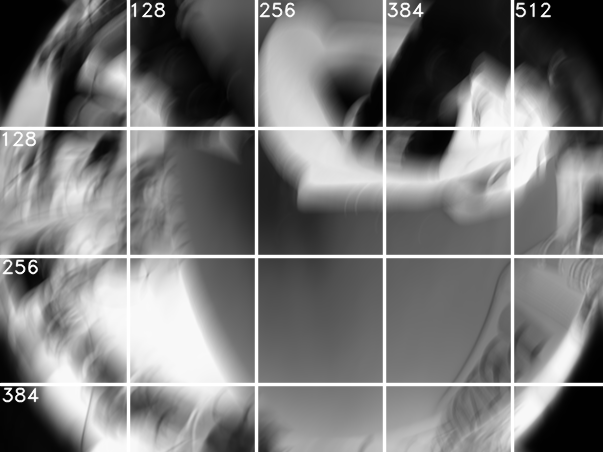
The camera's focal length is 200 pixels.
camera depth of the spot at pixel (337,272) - 16.9 centimeters
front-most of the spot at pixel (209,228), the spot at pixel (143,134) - The spot at pixel (209,228)
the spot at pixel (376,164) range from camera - 7.5 centimeters
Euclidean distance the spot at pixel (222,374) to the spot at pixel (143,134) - 172.8 centimeters
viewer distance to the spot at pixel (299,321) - 18.0 centimeters
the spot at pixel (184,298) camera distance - 103.7 centimeters
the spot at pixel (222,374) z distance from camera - 116.7 centimeters
